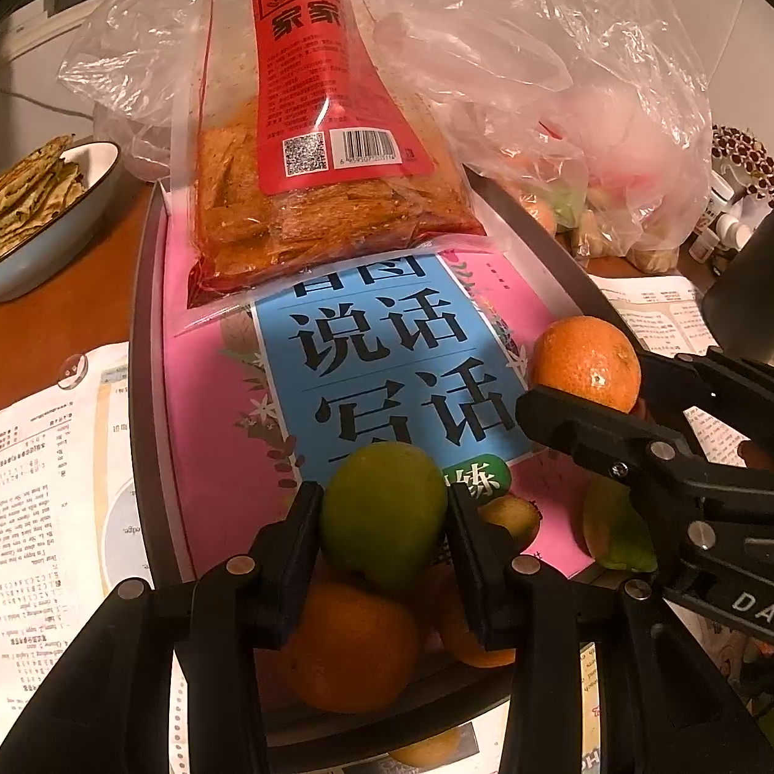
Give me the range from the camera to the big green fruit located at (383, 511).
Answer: 9.6 centimetres
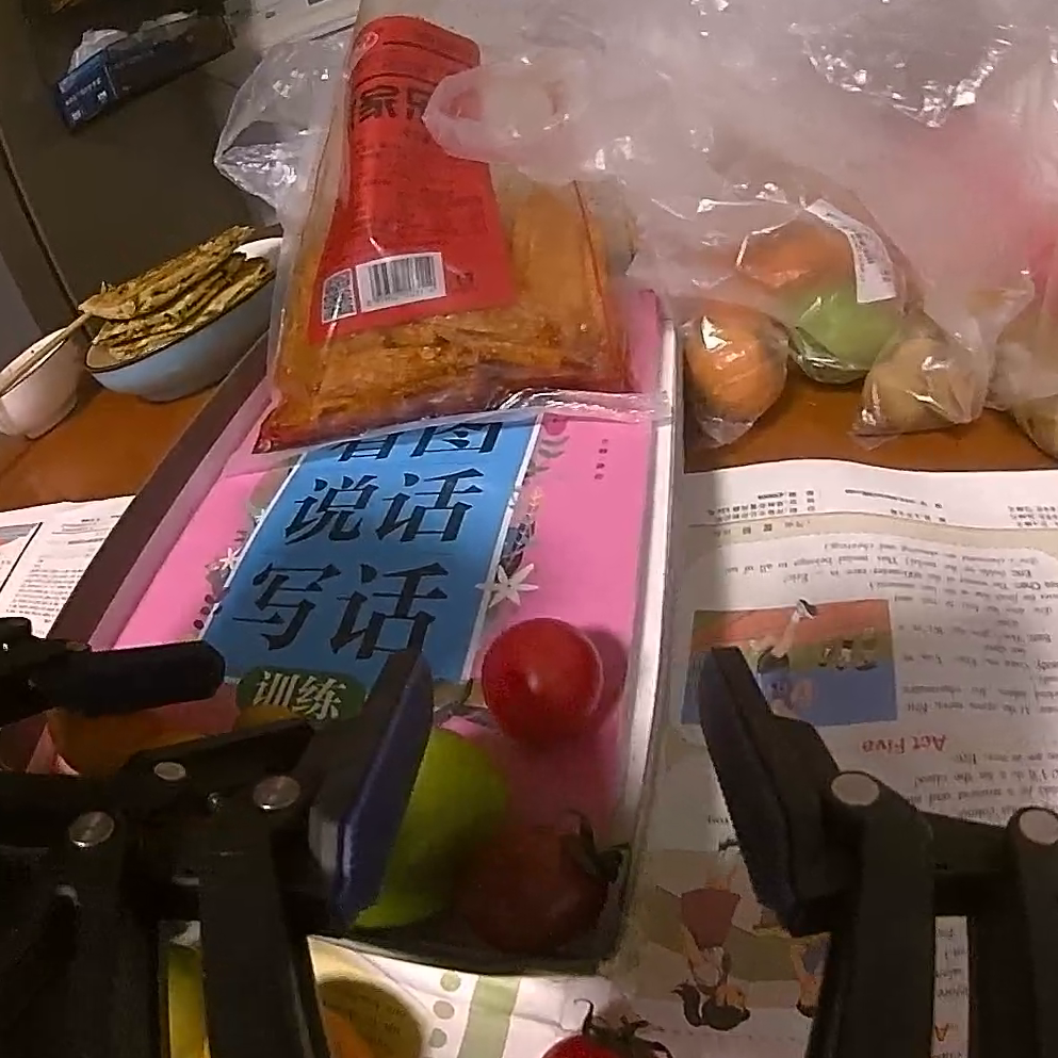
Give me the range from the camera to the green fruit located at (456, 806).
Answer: 12.3 centimetres
